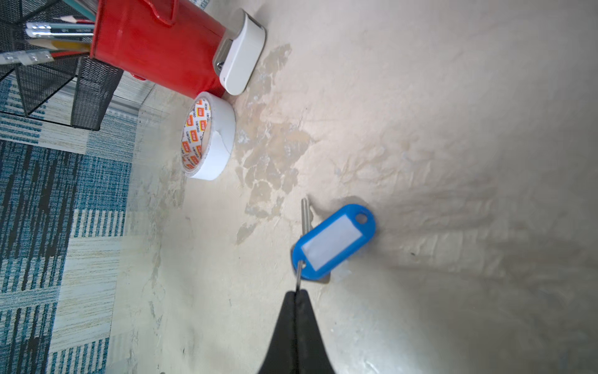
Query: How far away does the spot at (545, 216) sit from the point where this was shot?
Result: 3.0 inches
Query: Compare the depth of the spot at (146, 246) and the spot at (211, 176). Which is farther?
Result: the spot at (146, 246)
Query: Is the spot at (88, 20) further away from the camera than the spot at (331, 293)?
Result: yes
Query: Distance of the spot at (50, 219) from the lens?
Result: 20.8 inches
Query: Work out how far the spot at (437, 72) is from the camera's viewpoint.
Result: 4.1 inches
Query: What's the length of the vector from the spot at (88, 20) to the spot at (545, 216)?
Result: 14.7 inches
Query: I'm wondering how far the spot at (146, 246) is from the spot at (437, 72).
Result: 19.4 inches
